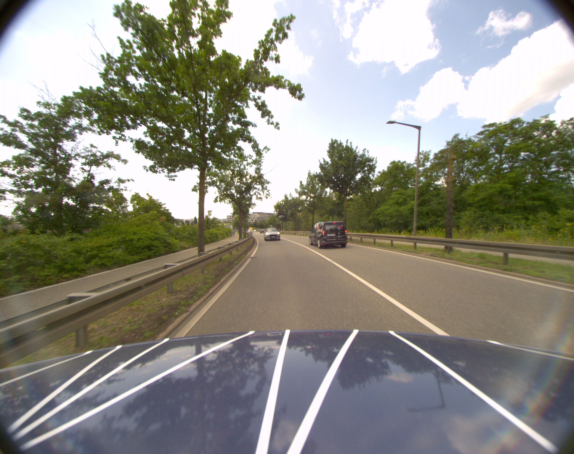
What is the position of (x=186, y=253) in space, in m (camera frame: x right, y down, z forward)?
(-6.20, 1.50, 12.32)

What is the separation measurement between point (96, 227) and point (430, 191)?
31466 millimetres

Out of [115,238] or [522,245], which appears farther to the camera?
[522,245]

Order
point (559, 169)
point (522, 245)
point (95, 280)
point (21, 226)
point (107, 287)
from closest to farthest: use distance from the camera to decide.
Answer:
point (107, 287) → point (95, 280) → point (21, 226) → point (522, 245) → point (559, 169)

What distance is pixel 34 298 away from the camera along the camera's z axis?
474 cm

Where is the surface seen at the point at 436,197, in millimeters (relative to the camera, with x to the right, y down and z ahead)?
(17898, -3834, 24368)

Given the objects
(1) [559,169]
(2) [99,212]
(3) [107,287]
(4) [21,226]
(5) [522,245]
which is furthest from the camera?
(1) [559,169]

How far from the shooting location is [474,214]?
64.7ft

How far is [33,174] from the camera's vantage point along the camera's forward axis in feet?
27.4

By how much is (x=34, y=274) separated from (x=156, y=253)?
493cm

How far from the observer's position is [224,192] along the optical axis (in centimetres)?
1818

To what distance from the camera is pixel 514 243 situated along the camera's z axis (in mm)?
10746

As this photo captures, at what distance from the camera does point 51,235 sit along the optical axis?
28.1ft

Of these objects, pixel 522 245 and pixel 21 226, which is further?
pixel 522 245

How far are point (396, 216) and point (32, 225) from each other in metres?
28.9

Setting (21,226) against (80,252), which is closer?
(80,252)

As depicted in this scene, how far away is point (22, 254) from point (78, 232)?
3733 millimetres

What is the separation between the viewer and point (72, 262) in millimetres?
6068

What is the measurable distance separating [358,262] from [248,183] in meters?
12.5

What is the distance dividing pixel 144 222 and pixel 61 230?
10.1ft

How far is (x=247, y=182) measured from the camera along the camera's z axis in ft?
68.3

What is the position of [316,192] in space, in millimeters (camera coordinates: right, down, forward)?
(4321, -5507, 30451)

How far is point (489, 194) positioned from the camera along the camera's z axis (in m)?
17.9
